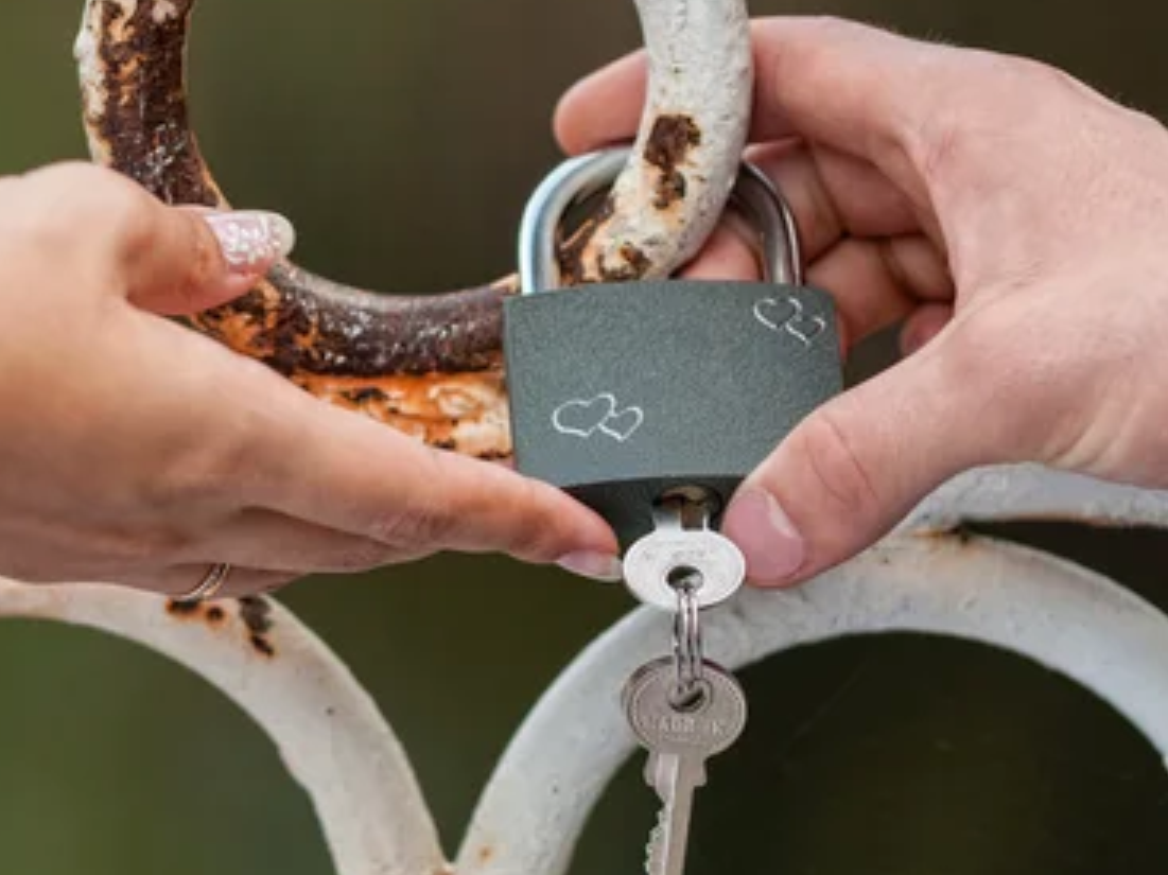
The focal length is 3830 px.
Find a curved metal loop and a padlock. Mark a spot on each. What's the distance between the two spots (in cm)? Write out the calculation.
Curved metal loop: pixel (962, 609), depth ≈ 74.1 cm
Padlock: pixel (660, 361), depth ≈ 71.3 cm
Offset across the image ≈ 7.6 cm
Depth offset = 74.1 - 71.3 = 2.8 cm
Total distance = √(offset across the image² + depth offset²) = √(7.6² + 2.8²) = 8.1 cm
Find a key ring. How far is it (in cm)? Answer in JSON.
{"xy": [685, 650], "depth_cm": 68.5}
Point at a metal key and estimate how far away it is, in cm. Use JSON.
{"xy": [679, 755], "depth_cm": 68.8}
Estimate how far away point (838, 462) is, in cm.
68.8
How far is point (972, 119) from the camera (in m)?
0.732
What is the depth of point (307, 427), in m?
0.656
